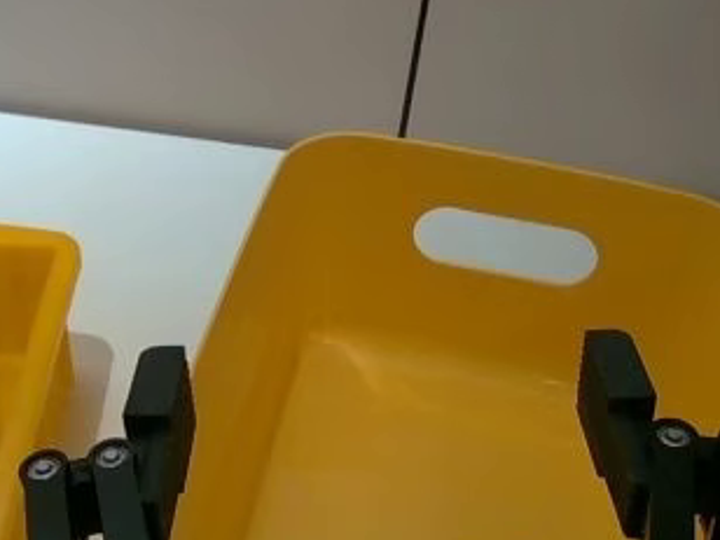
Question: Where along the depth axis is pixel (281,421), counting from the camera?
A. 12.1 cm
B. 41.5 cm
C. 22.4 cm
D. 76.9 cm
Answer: B

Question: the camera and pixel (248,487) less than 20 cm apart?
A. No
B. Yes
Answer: A

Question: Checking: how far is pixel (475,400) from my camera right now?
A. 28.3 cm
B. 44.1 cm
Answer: B

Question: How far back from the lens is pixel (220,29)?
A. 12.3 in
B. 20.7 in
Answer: B

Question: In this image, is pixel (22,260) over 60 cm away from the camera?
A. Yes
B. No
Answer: B

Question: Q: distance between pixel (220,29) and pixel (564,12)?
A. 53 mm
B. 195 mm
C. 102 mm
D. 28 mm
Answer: B

